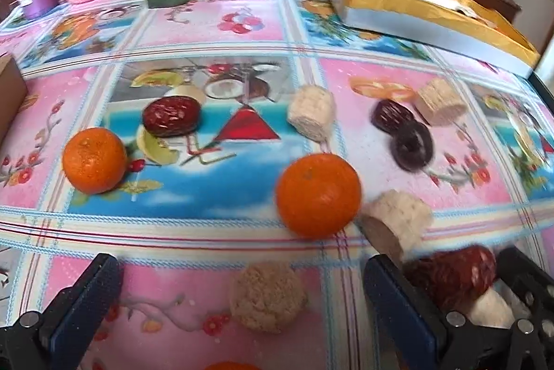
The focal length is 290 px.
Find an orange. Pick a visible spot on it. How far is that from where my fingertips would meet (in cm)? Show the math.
Where the fingertips would meet: pixel (242, 246), depth ≈ 13.1 cm
Orange: pixel (318, 191), depth ≈ 10.5 cm
Ahead = object depth - fingertip depth = 10.5 - 13.1 = -2.6 cm
Right of the fingertips ≈ 2.8 cm
Down from the fingertips ≈ -2.7 cm
Total distance = √(ahead² + right² + down²) = √((-2.6)² + 2.8² + (-2.7)²) = 4.7 cm
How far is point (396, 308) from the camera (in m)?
0.077
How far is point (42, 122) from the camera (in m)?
0.169
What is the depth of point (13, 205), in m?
0.129
